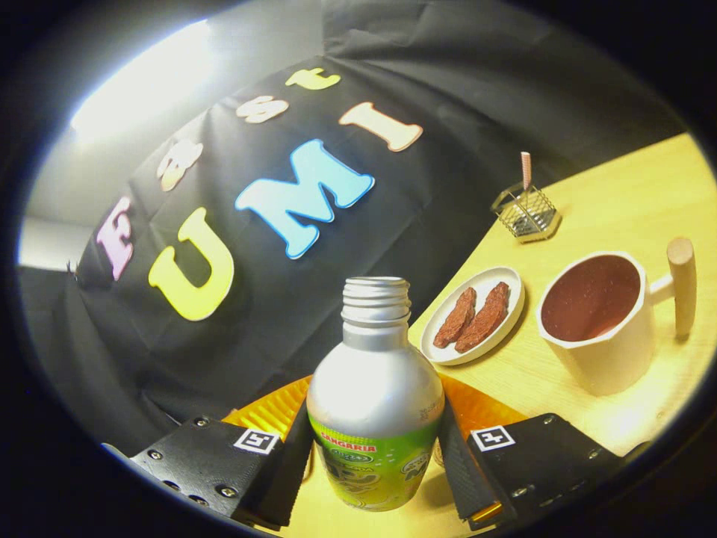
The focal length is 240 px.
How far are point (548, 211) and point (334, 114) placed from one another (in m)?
0.744

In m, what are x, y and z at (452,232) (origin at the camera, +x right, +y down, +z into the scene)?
(0.255, -0.116, 0.626)

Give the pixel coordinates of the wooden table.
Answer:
[638, 194]

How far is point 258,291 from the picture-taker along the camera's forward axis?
587mm

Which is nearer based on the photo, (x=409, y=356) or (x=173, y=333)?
(x=409, y=356)

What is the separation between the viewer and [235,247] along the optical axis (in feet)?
1.975

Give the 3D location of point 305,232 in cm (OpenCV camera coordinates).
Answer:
(-13.5, -10.9, 61.0)

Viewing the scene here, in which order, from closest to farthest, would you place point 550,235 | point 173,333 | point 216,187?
point 550,235
point 173,333
point 216,187

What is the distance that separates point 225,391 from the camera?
0.540m

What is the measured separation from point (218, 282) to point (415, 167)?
0.668 metres

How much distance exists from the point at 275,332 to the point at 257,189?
451mm

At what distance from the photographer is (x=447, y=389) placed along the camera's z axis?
10.8 cm

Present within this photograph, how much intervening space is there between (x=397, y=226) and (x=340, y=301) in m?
0.265

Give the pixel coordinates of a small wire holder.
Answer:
(527, 213)

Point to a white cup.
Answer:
(604, 336)

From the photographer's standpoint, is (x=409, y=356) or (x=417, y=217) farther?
(x=417, y=217)

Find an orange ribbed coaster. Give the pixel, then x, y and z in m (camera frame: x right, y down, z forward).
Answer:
(268, 415), at (-0.043, 0.076, 0.088)

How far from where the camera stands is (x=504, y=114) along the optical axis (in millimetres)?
547

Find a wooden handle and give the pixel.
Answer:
[681,284]

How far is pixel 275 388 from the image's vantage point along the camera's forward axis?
1.822 feet

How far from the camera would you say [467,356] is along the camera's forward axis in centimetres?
24.1

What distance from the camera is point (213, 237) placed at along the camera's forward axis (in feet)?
1.987

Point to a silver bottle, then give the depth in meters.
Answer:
(375,388), 0.085 meters
